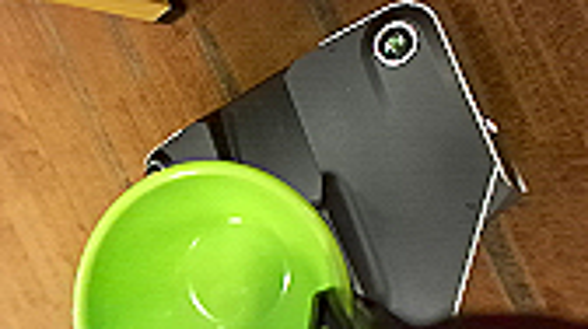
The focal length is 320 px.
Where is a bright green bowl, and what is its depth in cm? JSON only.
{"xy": [204, 250], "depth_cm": 17.4}
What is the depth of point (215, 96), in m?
0.91
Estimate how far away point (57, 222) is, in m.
1.49
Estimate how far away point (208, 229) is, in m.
0.17
